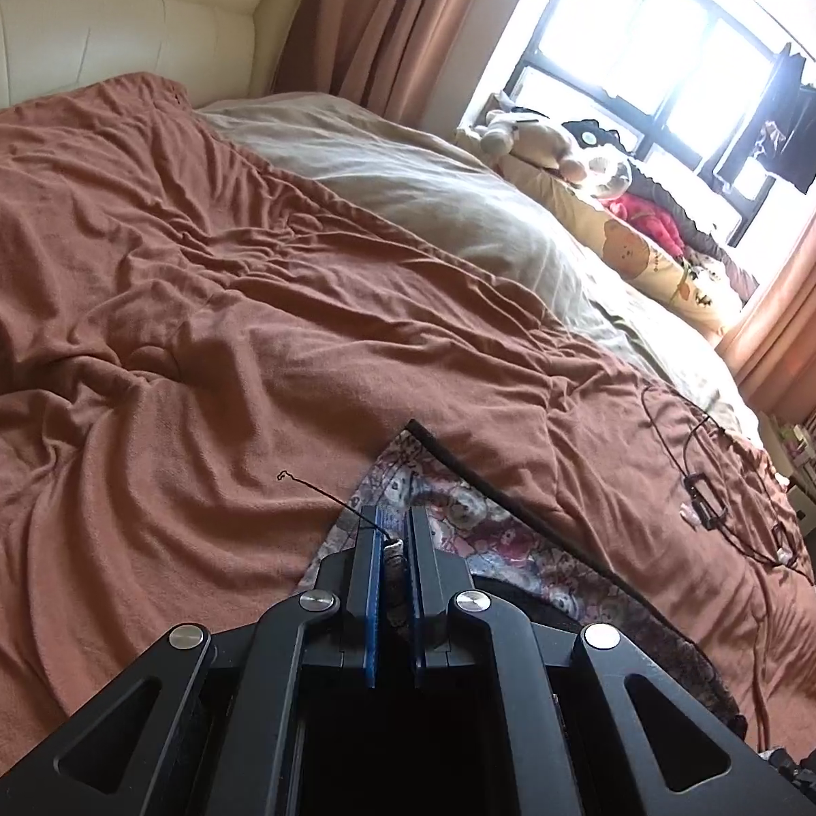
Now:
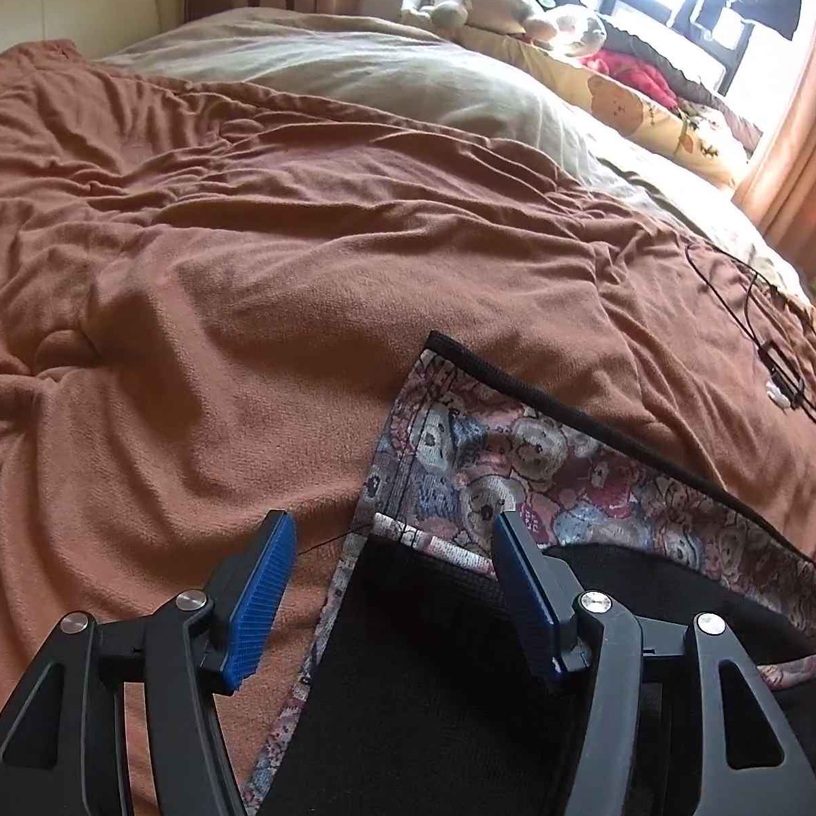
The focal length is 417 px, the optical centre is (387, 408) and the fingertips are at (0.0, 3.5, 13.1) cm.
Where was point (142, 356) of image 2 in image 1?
[216, 385]
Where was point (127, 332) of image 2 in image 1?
[208, 366]
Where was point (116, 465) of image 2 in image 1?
[185, 450]
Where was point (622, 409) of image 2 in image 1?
[535, 498]
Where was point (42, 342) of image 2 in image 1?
[138, 349]
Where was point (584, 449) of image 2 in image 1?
[499, 517]
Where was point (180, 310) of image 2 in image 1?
[248, 362]
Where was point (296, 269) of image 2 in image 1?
[331, 356]
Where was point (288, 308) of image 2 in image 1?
[321, 382]
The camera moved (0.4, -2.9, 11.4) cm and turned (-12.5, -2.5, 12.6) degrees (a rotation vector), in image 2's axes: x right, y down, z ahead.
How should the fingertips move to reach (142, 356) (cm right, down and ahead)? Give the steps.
Match in image 1: (216, 385)
Lens distortion: too large to triangulate
Depth ~ 20.1 cm
Right of the camera ~ -13.6 cm
Down from the camera ~ -2.9 cm
Offset = (right, down, depth) - fingertips = (-13.6, -2.9, 20.1) - (0.0, 3.5, 13.1) = (-13.6, -6.4, 7.0) cm
Between the fingers? no
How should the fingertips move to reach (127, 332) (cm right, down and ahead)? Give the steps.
Match in image 1: (208, 366)
Lens distortion: too large to triangulate
Depth ~ 20.3 cm
Right of the camera ~ -14.9 cm
Down from the camera ~ -4.4 cm
Offset = (right, down, depth) - fingertips = (-14.9, -4.4, 20.3) - (0.0, 3.5, 13.1) = (-14.9, -7.9, 7.2) cm
Between the fingers? no
